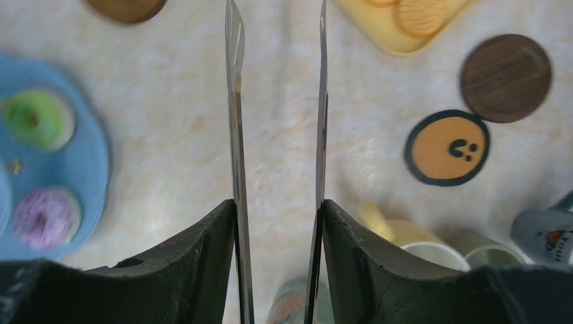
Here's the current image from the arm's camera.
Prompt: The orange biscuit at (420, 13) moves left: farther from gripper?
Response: no

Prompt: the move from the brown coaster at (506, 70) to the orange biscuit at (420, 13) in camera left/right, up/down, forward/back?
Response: left by 0.092 m; up by 0.055 m; back by 0.006 m

